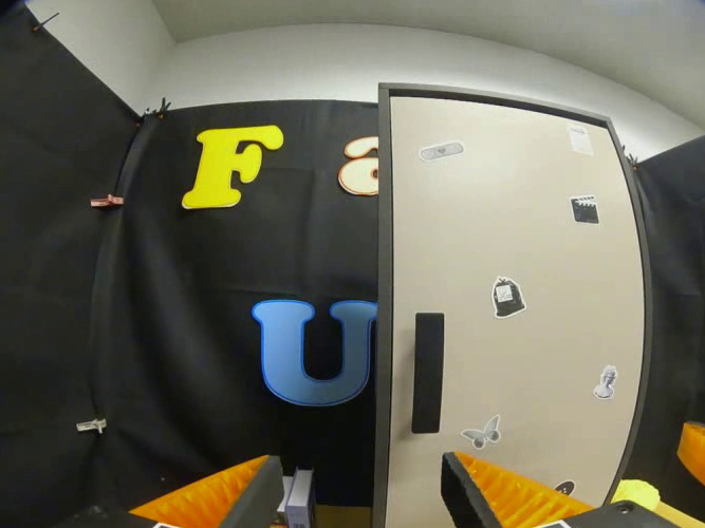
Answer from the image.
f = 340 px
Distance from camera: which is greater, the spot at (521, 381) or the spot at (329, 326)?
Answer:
the spot at (329, 326)
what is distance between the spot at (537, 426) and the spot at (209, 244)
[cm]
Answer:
roughly 84.6 cm
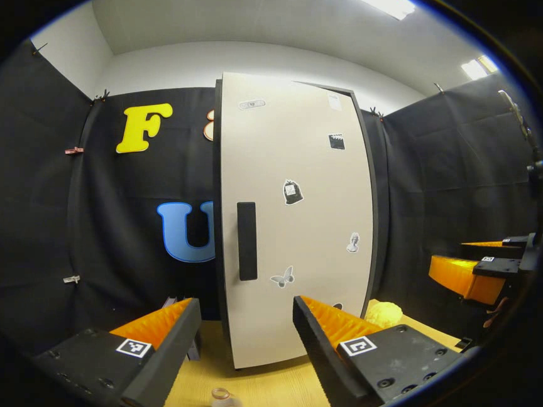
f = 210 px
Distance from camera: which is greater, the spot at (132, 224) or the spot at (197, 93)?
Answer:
the spot at (197, 93)
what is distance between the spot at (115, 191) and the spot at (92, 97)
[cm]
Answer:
roughly 76.6 cm
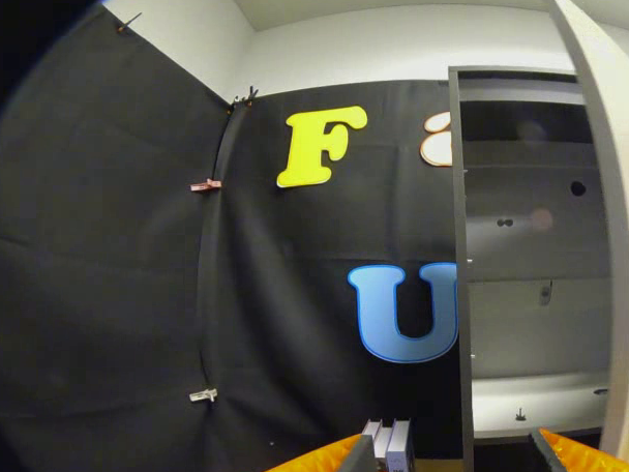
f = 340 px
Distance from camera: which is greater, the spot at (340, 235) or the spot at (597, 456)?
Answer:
the spot at (340, 235)
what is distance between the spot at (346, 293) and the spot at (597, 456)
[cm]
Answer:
roughly 83.0 cm
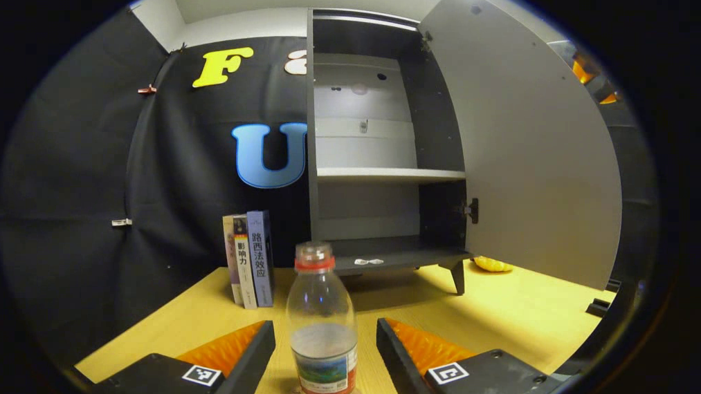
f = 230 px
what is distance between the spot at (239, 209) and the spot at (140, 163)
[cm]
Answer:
roughly 52.8 cm
